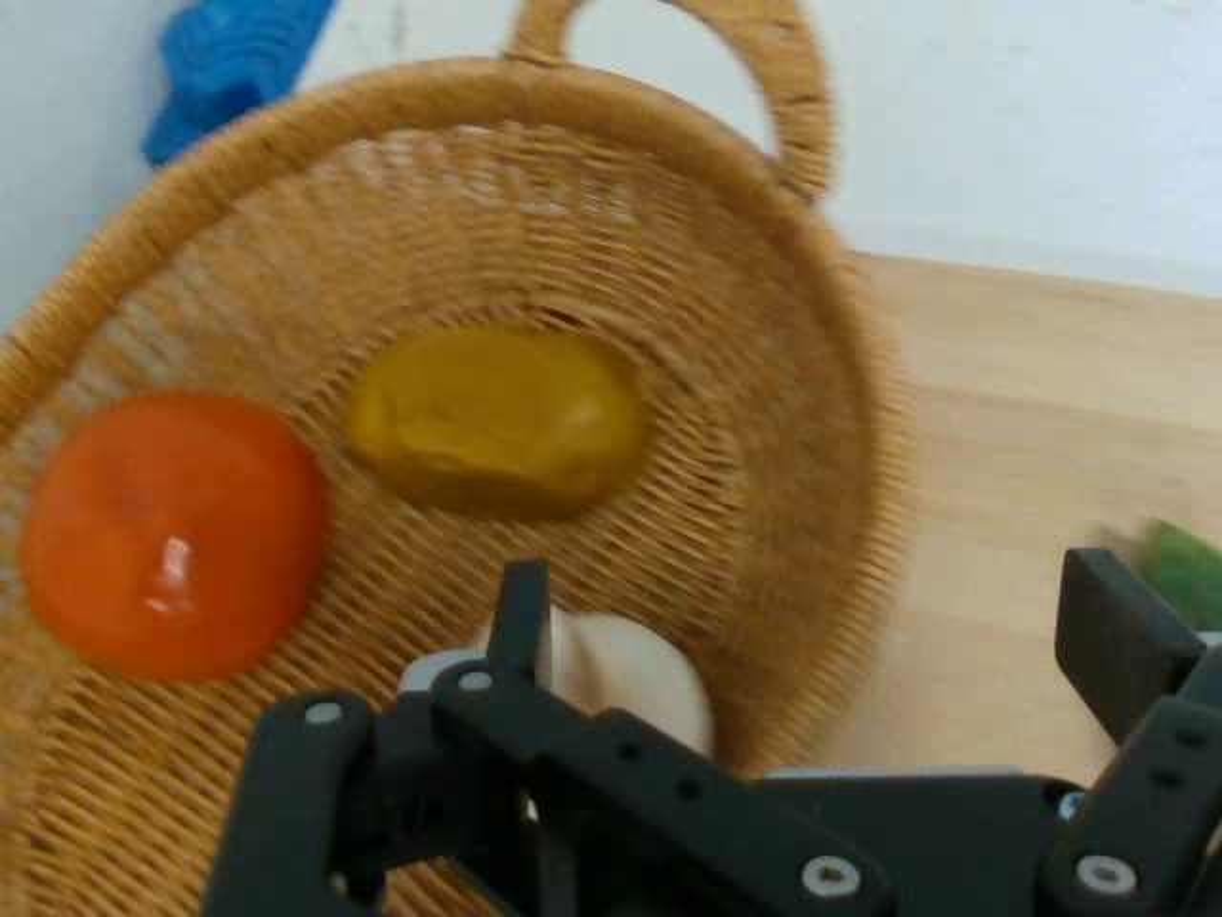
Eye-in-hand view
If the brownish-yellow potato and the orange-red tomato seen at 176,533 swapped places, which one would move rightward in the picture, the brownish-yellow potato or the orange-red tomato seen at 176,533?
The orange-red tomato

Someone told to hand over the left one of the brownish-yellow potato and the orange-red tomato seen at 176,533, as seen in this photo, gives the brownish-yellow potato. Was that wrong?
Yes

